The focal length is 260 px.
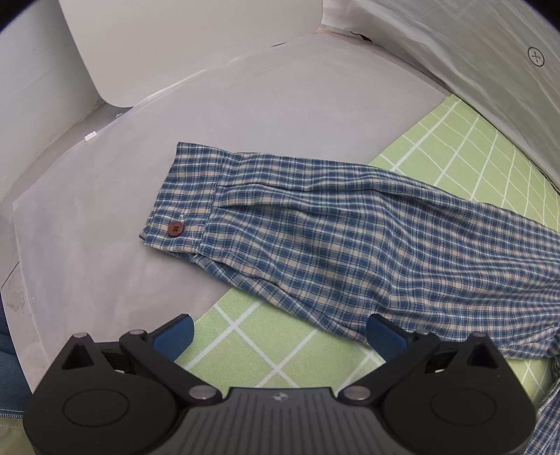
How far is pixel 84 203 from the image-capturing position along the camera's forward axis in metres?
0.20

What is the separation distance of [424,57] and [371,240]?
381 millimetres

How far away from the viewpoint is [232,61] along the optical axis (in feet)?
0.94

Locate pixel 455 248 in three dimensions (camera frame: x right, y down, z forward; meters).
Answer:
(0.143, -0.006, 0.178)

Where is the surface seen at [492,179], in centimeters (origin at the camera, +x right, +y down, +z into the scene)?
(24.4, -8.7, 21.6)

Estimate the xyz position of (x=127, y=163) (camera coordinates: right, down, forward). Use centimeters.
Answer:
(-14.7, -8.9, 21.3)

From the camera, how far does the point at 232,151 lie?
8.49 inches

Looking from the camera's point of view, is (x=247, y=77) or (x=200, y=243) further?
(x=247, y=77)

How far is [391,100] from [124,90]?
320mm

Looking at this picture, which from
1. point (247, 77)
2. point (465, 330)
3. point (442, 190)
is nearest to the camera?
point (465, 330)

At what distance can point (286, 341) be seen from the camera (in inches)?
6.19

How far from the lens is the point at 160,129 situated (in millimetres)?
229

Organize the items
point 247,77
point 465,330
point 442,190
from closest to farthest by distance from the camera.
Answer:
1. point 465,330
2. point 442,190
3. point 247,77

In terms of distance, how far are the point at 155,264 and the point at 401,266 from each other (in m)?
0.18

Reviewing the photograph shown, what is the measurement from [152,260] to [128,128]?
0.17m

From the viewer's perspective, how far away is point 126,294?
6.60 inches

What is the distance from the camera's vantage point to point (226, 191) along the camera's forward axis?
19.0 centimetres

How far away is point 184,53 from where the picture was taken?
0.784 feet

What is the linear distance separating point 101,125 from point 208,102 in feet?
0.47

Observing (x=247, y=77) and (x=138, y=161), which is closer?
(x=138, y=161)

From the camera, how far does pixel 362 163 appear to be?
21.2 centimetres

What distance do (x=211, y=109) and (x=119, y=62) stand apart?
0.13 m
